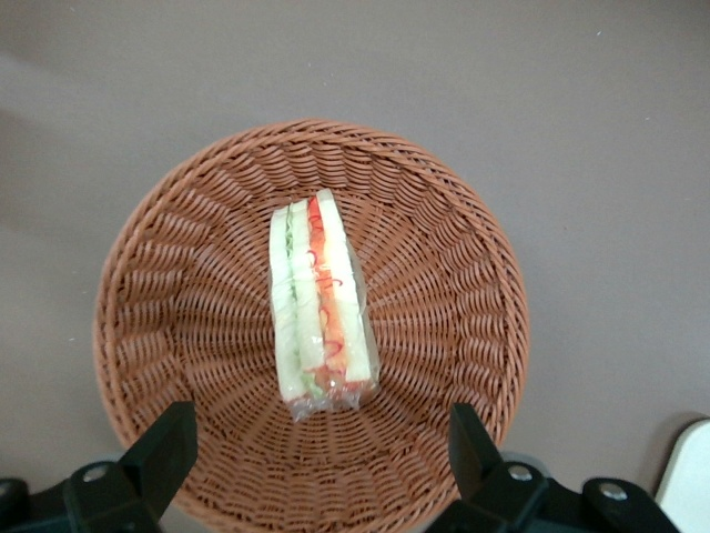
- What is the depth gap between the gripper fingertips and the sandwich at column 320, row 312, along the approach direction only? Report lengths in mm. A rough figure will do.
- About 76 mm
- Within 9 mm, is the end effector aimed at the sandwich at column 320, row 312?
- No
